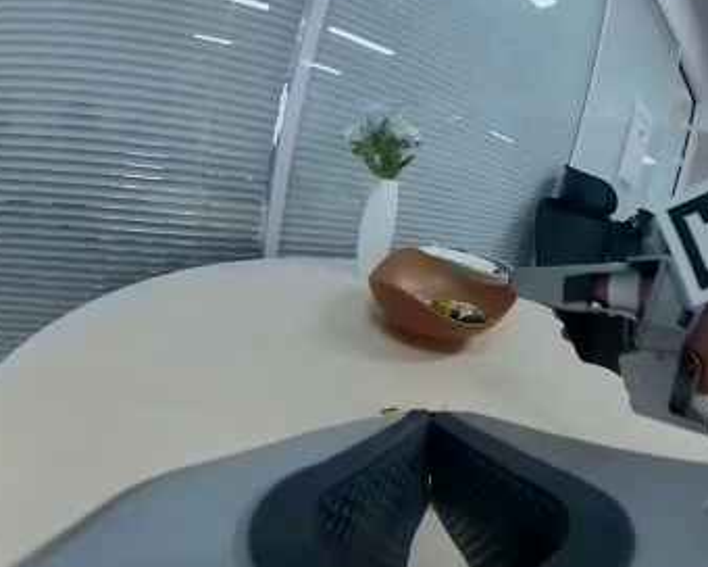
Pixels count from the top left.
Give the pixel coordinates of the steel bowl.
Not found
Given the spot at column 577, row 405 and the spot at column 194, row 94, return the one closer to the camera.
spot at column 577, row 405
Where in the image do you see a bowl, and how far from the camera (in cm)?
column 425, row 309, 37.9 cm
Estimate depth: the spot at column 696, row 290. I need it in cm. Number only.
10.7
